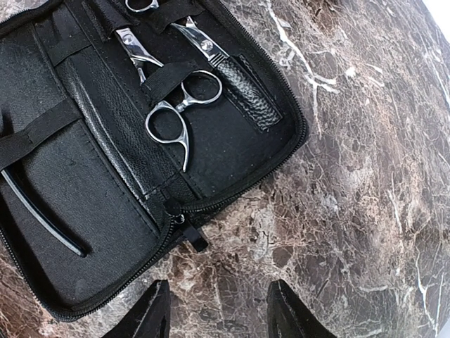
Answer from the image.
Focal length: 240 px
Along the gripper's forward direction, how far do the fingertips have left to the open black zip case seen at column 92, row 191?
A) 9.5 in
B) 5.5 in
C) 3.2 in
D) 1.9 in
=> D
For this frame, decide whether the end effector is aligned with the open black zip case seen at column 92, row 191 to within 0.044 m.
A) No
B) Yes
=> A
